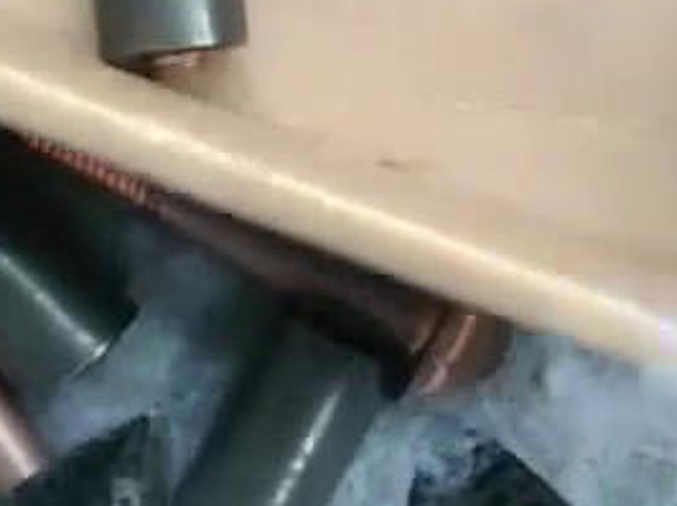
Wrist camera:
- Quick one: depth of point (131,471), in centimeters? Just the number.
= 11.1
- i need the depth for the loose sleeve near (309,387)
(Unit: centimeters) Just the number.
= 14.1
- Tell me how far into the scene point (507,136) sits, measured from the camera. (Unit: centimeters) Just the number.
= 14.9
- Please tell me the depth of point (558,16) as seen from the camera. (Unit: centimeters) Just the number.
= 14.7
- Quick one: depth of point (512,189), in centimeters? Just the number.
= 15.0
- 10 cm — is point (97,207) closer than that to the camera? True or false?
= false
